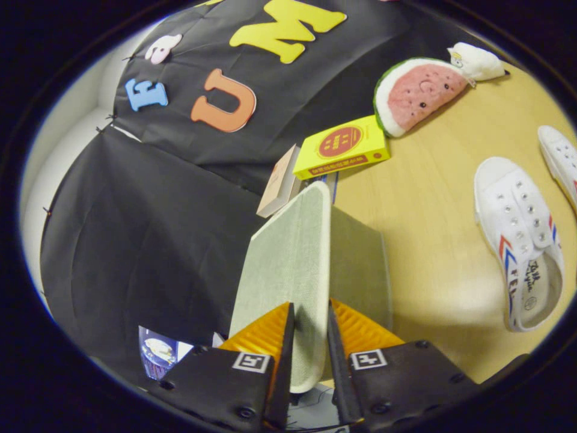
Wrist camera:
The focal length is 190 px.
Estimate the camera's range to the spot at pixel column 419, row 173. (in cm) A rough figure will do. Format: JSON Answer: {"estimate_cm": 29}
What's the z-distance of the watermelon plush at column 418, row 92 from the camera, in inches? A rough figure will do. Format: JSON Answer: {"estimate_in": 9}
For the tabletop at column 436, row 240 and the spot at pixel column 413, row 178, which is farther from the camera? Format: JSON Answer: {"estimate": "spot at pixel column 413, row 178"}
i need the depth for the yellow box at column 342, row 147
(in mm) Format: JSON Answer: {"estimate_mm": 445}
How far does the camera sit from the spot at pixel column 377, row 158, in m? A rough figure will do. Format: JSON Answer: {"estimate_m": 0.39}
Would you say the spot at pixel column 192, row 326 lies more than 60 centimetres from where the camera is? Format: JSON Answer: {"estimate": true}
